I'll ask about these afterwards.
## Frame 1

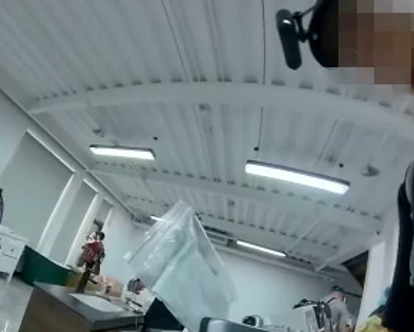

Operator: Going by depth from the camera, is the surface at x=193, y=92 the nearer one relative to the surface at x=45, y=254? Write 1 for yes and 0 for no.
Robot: 1
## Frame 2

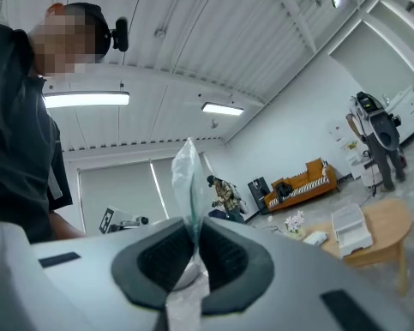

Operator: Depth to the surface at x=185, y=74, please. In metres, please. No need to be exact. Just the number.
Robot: 1.8
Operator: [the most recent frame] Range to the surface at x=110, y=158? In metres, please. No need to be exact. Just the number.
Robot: 2.5
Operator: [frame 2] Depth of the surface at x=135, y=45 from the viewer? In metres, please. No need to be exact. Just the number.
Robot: 1.0
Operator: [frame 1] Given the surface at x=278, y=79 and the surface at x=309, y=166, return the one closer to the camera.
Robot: surface at x=278, y=79
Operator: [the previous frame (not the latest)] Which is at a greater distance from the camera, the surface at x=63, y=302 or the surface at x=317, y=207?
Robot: surface at x=317, y=207
